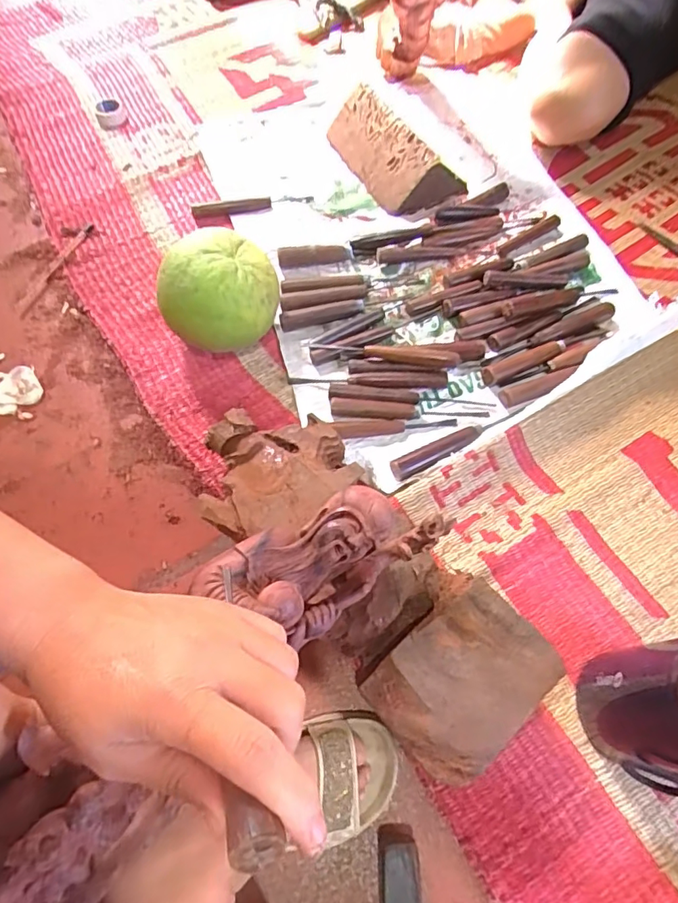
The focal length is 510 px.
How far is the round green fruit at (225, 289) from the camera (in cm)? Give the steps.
Edge pixels: (218, 227), (218, 353)
True size ~ 14.8 cm
Size in pixels = 353 - 227 = 126 px
Depth = focal length * true size / size in pixels = 510 * 14.8 / 126 = 59.9 cm
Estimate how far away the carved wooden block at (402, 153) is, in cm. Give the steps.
Edge pixels: (357, 86), (465, 194)
True size ~ 22.6 cm
Size in pixels = sqrt((465 - 357)**2 + (194 - 86)**2) = 153 px
Depth = focal length * true size / size in pixels = 510 * 22.6 / 153 = 75.3 cm
